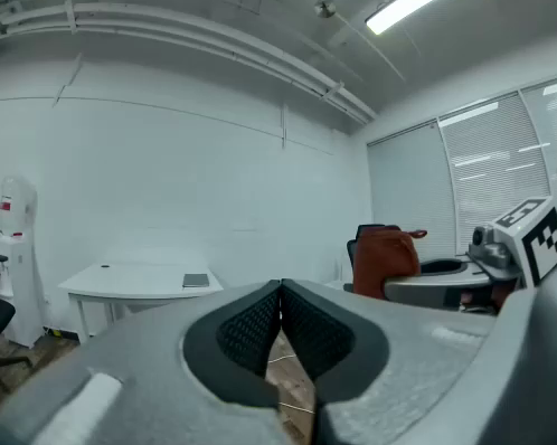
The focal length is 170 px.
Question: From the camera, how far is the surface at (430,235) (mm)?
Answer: 1661 mm

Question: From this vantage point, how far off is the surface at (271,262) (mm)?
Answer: 1780 mm

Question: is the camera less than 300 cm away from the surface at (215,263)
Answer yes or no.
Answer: yes

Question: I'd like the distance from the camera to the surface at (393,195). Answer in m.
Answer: 2.07 m

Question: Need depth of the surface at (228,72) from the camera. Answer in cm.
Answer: 153 cm

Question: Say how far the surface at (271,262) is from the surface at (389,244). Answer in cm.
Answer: 168 cm

